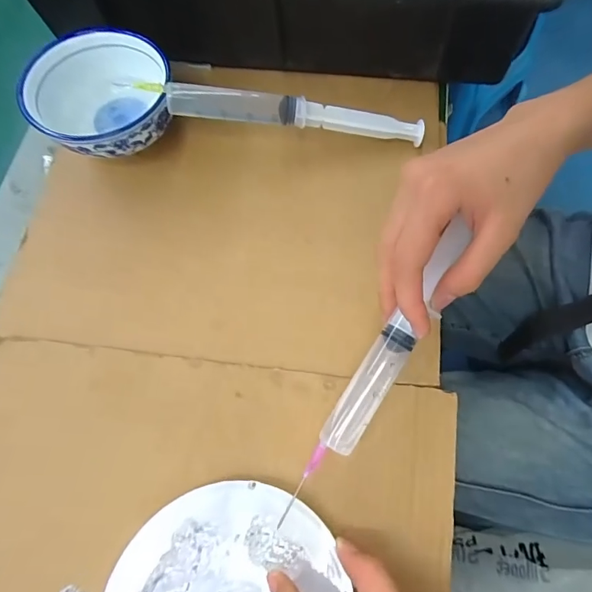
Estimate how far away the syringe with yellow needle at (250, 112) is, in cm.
32.1
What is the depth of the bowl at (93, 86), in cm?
32.5
